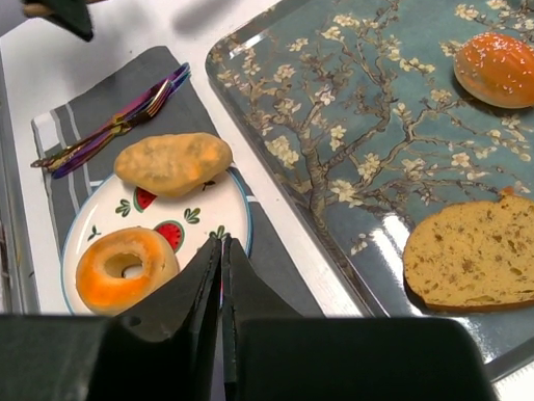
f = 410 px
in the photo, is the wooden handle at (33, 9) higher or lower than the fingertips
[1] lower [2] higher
2
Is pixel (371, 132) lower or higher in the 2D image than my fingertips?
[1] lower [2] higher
2
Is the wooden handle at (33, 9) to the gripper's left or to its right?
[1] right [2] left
2
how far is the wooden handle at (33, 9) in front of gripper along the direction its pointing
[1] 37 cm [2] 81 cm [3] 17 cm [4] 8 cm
1
